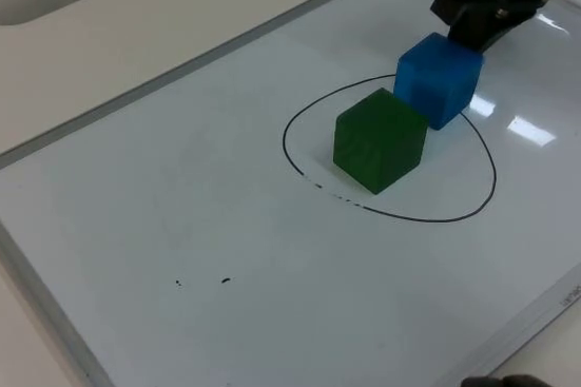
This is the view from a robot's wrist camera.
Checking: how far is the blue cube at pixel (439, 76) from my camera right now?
About 50.5 cm

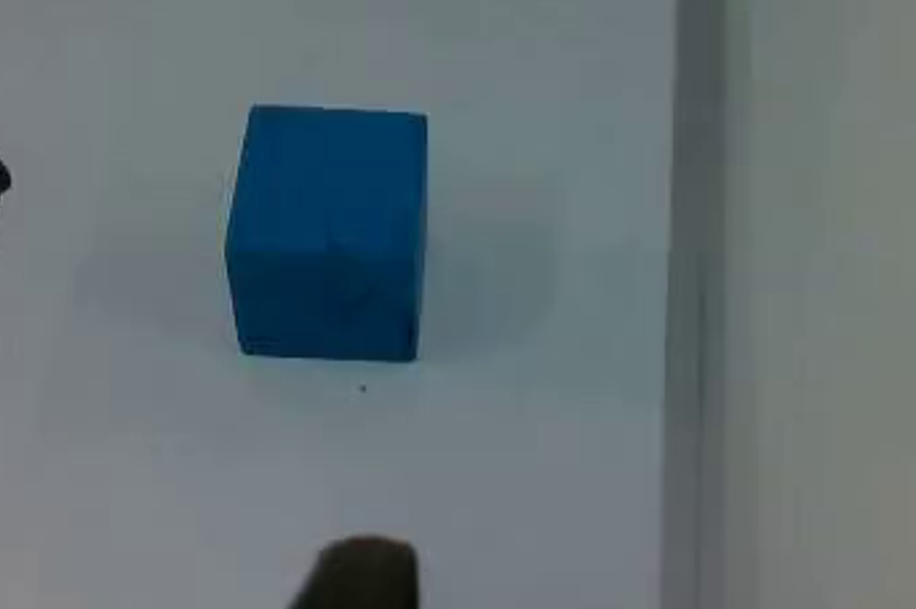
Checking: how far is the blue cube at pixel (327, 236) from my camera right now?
About 41.2 cm

